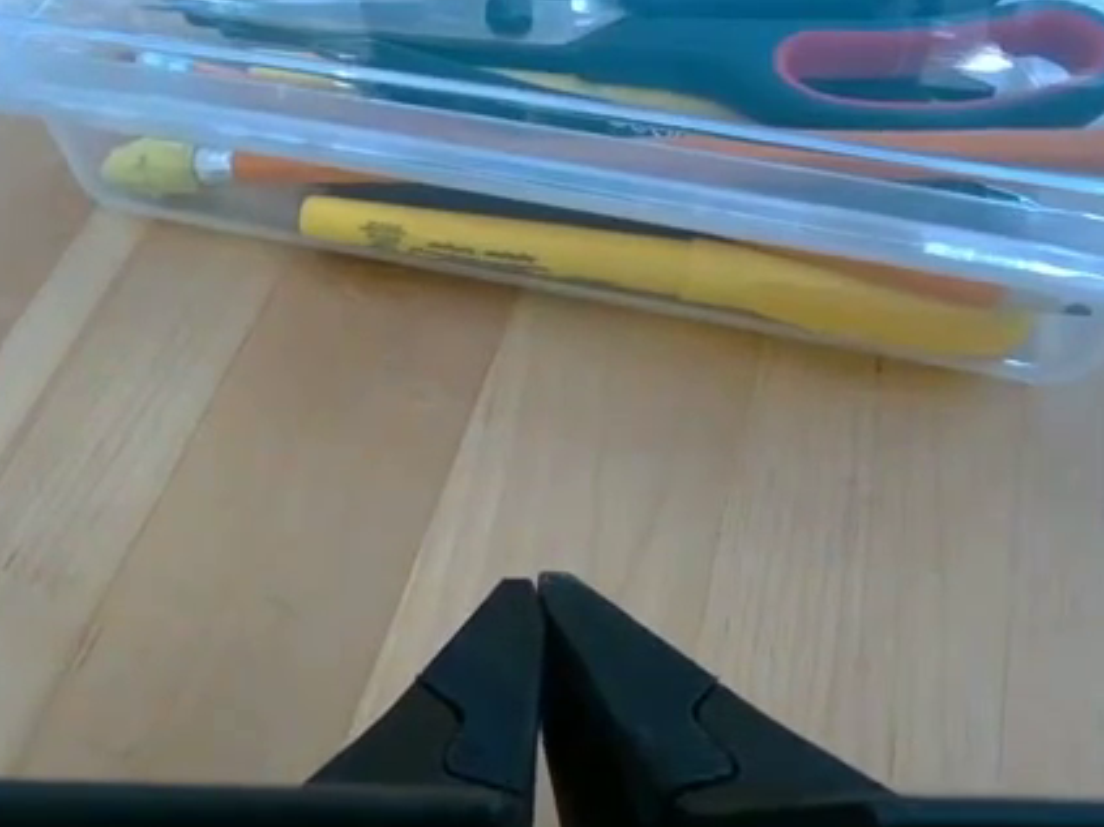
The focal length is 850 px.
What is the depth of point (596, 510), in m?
0.143
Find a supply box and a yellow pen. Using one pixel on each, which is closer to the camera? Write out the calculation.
Supply box: pixel (920, 173), depth: about 12.2 cm
Yellow pen: pixel (703, 272), depth: about 14.5 cm
Depths: 12.2 < 14.5
Answer: supply box
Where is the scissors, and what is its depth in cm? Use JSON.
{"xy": [920, 71], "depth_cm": 14.9}
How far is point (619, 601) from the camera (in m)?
0.136
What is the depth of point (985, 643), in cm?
13.1
